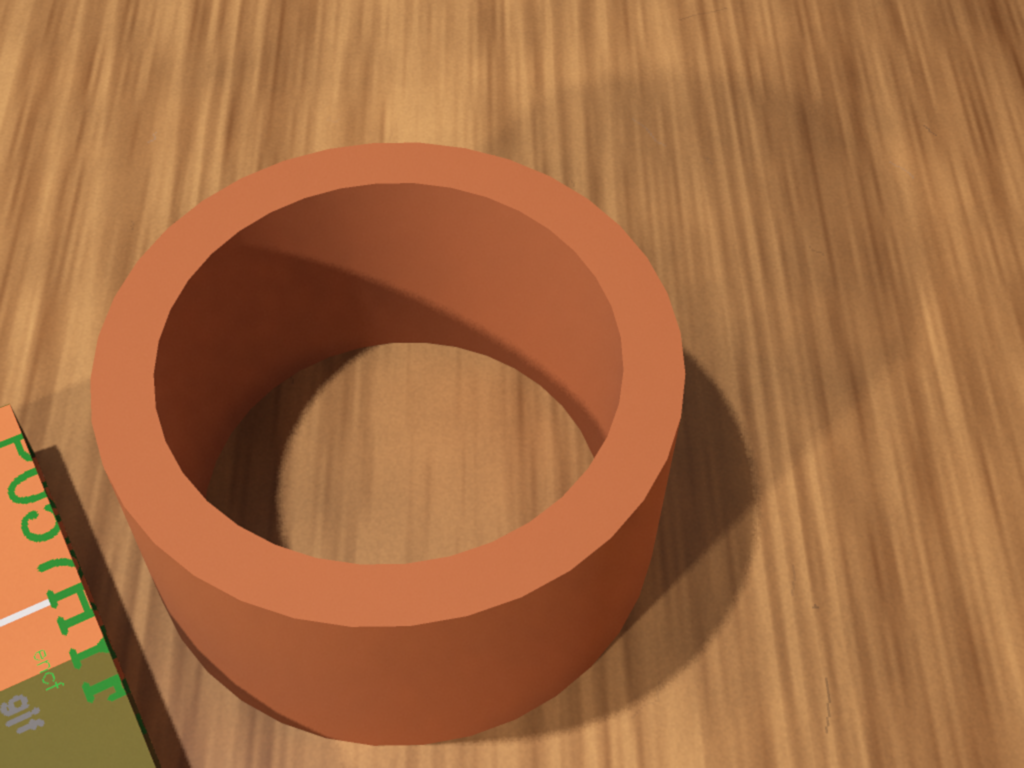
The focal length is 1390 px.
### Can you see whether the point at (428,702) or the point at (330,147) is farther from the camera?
the point at (330,147)

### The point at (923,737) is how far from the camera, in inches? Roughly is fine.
10 inches

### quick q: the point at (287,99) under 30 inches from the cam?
yes

